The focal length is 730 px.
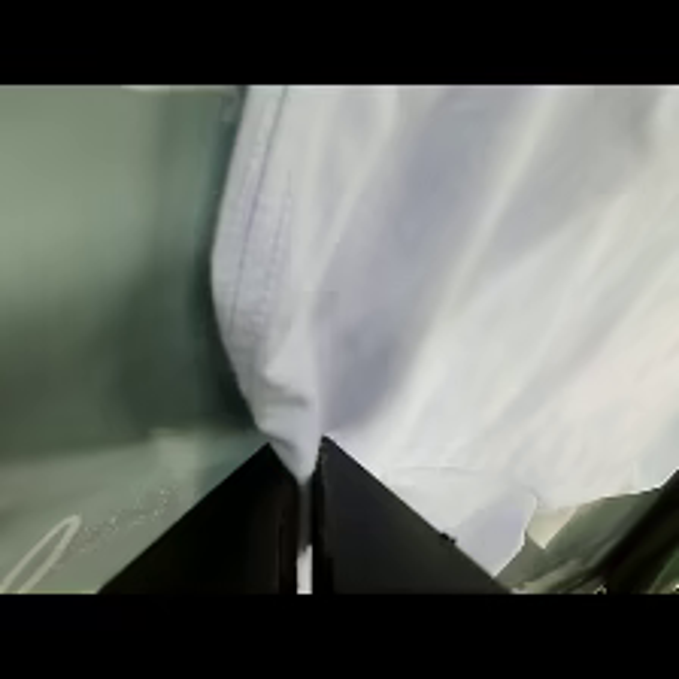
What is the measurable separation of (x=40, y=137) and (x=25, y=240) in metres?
0.016

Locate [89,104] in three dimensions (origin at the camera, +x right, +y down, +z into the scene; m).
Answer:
(-0.032, -0.035, 0.103)

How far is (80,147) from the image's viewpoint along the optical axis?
0.105 meters

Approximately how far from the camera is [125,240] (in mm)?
119

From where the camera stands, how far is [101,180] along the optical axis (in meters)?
0.111

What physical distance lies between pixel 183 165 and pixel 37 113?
0.081 feet

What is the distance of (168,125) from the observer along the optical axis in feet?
0.367

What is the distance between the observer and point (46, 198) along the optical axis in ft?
0.351

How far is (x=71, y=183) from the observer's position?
108 millimetres

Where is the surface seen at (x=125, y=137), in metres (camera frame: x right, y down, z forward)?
(-0.029, -0.032, 0.109)

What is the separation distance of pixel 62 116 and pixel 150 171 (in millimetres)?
17

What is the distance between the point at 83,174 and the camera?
0.108 m

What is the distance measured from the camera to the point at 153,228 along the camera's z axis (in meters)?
0.121

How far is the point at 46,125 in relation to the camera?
0.101 meters

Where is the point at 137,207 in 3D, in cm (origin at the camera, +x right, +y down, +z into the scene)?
(-2.9, -2.3, 11.7)
